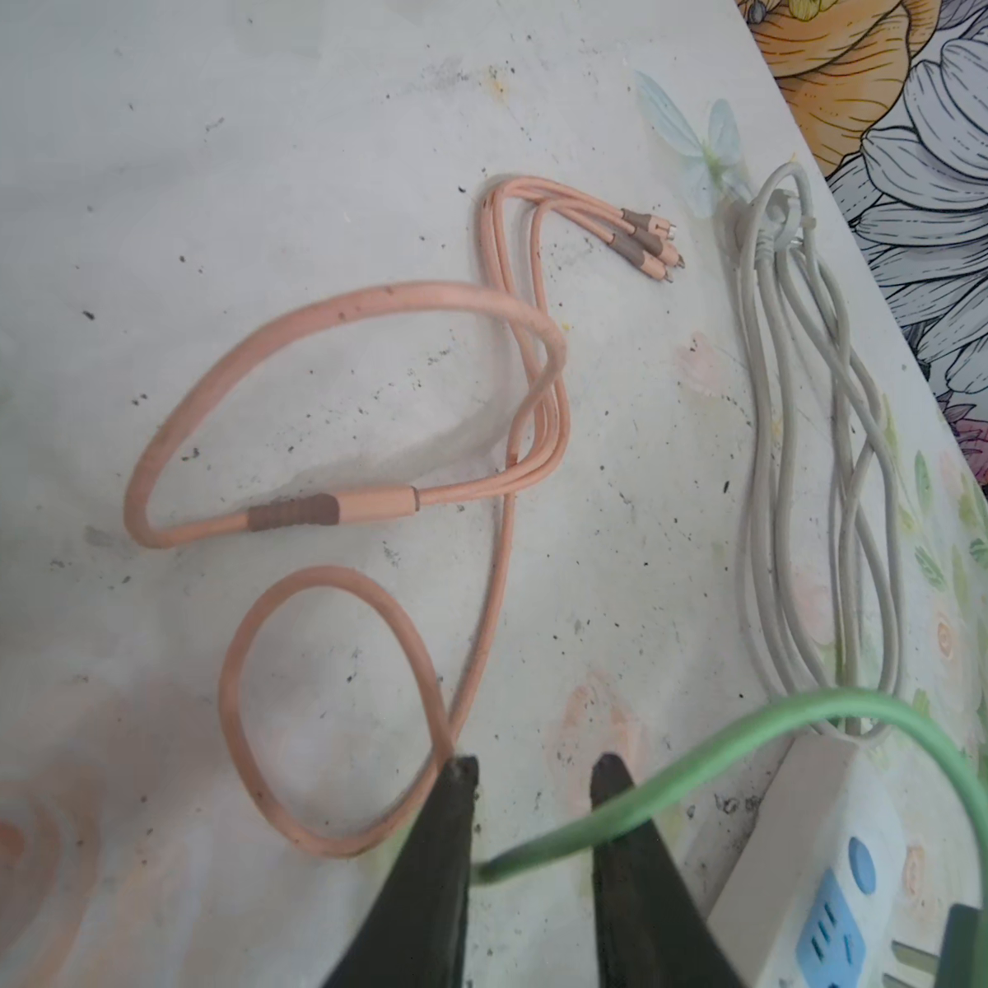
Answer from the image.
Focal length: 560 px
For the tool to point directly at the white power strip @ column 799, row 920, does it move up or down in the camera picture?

Down

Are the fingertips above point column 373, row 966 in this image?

Yes

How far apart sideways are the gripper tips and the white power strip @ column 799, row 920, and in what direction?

Right 0.09 m

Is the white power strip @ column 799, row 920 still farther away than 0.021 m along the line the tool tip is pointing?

Yes

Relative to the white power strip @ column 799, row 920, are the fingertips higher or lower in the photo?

Higher

